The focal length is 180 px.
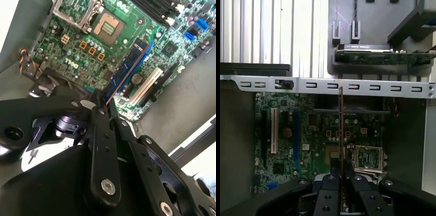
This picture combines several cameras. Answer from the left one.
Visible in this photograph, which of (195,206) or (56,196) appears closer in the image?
(56,196)

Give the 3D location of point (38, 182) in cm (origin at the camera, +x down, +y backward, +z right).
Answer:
(2.5, -5.8, -2.3)

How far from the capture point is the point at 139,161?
0.09 metres

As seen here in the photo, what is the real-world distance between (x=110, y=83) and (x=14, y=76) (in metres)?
0.16

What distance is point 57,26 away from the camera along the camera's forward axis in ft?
0.94

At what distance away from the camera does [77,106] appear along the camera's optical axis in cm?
11.3

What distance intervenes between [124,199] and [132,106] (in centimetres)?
29.6

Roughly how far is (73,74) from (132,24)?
0.13 metres

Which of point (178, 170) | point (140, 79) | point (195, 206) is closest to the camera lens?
point (195, 206)

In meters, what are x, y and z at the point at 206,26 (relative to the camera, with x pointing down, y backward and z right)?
(-0.134, -0.304, 0.162)

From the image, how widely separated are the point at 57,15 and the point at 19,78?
0.11m

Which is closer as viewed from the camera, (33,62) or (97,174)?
(97,174)

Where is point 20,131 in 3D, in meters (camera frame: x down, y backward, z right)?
(0.010, -0.071, -0.036)

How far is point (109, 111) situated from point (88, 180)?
7.8 centimetres

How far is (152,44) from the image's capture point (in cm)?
31.3

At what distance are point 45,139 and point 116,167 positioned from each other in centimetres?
4.7

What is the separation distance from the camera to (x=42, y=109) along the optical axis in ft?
0.29

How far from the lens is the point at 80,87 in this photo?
0.958 ft

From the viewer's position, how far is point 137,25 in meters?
0.30

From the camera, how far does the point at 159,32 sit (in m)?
0.31

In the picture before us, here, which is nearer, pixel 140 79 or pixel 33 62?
pixel 33 62

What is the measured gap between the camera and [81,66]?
1.066 feet

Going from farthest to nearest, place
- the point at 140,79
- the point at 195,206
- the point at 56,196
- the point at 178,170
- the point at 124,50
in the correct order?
the point at 140,79 → the point at 124,50 → the point at 178,170 → the point at 195,206 → the point at 56,196
